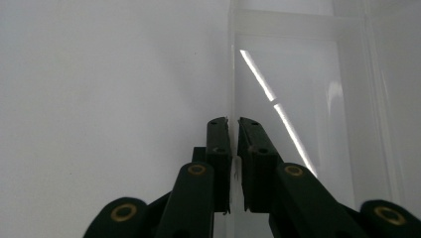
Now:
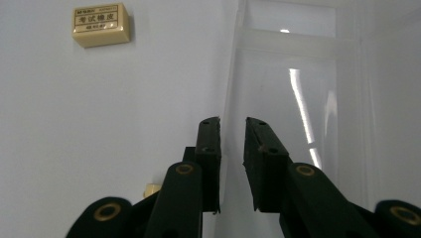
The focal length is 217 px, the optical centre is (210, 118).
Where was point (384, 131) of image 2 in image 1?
[193, 10]
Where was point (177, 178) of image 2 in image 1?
on the gripper
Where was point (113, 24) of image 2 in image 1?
out of view
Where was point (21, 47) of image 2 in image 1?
out of view
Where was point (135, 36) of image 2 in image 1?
out of view
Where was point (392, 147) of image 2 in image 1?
[202, 22]
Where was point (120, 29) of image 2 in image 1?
out of view
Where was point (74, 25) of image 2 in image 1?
out of view
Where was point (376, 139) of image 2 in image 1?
[186, 19]
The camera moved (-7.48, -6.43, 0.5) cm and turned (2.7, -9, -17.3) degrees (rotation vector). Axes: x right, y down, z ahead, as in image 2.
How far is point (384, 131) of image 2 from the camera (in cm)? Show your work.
Same point in image 1: (193, 10)
Lens distortion: small
Corrected for the turn = (193, 10) rotated by (-2.7, 9, 17.3) degrees = (258, 26)
Disparity in x = 258 - 384 = -126 px
Pixels from centre = 258 - 210 = 48 px
Depth = (focal length × move right - pixels from centre × move ahead) / disparity = (217 × (-7.48) - 48 × 0.5) / (-126) = (-1623.16 - 24) / (-126) = -1647.16 / (-126) = 13.1 cm
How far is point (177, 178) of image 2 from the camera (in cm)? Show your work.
Same point in image 1: it moves with the camera, so can't triangulate
Depth ≈ 6.5 cm
